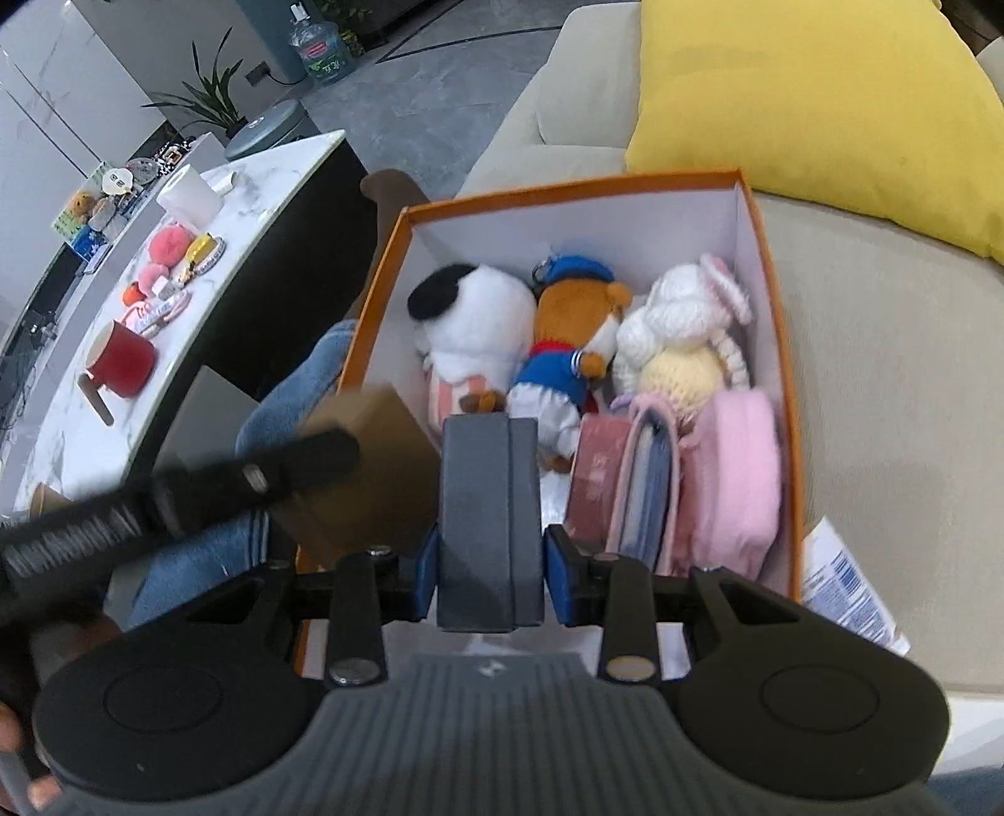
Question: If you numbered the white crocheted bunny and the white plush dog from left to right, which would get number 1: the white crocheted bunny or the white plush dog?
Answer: the white plush dog

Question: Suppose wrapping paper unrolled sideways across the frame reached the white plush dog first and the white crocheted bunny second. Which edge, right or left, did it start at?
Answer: left

